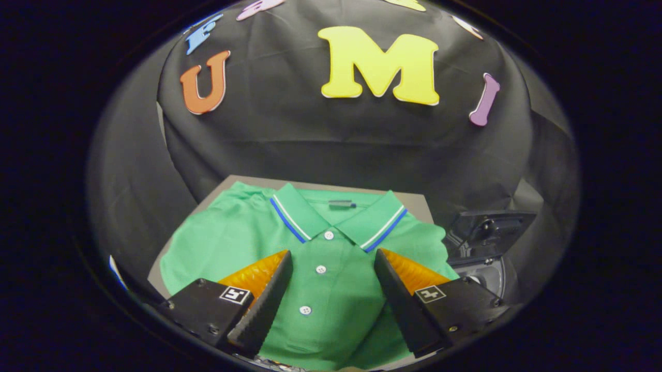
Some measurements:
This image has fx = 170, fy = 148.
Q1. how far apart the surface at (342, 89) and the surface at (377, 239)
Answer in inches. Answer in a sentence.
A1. The surface at (342, 89) and the surface at (377, 239) sit about 17.6 in from each other.

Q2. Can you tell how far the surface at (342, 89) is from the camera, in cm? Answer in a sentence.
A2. The surface at (342, 89) lies at roughly 39.3 cm from the camera.

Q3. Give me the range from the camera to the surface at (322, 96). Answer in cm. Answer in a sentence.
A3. The camera sees the surface at (322, 96) at a depth of 41.7 cm.

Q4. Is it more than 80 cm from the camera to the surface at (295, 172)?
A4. no

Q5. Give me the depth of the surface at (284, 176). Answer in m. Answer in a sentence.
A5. Measured from the camera, the surface at (284, 176) is 0.657 m away.

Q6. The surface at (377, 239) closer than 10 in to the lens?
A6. yes

